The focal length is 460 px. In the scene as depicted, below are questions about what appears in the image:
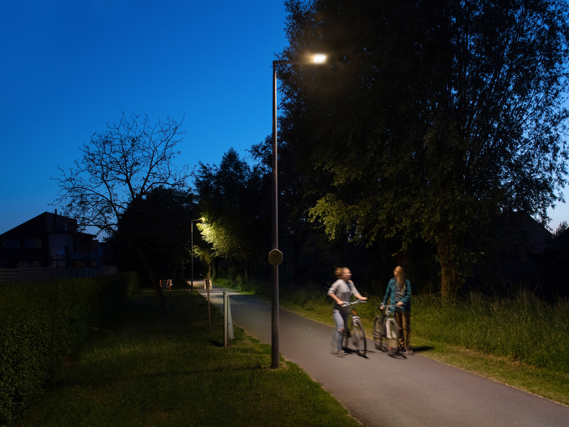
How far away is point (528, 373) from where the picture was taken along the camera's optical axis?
833 centimetres

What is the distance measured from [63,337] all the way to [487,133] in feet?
41.7

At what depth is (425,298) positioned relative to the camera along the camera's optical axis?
14904mm

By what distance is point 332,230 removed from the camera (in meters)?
16.6

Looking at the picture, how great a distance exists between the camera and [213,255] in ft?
139

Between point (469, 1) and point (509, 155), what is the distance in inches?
184

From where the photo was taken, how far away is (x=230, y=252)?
37458 mm

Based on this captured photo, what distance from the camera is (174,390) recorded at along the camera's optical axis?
7422mm

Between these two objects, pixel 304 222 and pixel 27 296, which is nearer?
pixel 27 296

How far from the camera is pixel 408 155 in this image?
44.5 feet

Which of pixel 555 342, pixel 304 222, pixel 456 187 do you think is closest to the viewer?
pixel 555 342

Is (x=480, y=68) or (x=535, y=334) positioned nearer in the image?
(x=535, y=334)

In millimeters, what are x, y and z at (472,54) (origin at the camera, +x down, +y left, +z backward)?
(-4742, -5612, -13853)

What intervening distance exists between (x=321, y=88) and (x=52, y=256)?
6765cm

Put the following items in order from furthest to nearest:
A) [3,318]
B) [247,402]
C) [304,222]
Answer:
[304,222], [247,402], [3,318]

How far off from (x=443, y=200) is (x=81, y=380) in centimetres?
1037

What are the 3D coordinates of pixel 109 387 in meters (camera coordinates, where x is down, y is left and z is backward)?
(2.91, 2.93, -7.65)

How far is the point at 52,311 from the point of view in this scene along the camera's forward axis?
7.92m

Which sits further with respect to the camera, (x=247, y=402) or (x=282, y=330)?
(x=282, y=330)

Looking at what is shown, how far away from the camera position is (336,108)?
15.7 m

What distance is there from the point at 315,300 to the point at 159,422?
16.4m

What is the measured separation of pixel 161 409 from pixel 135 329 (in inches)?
362

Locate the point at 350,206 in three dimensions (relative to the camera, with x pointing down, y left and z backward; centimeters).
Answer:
(-25, -227, -1597)
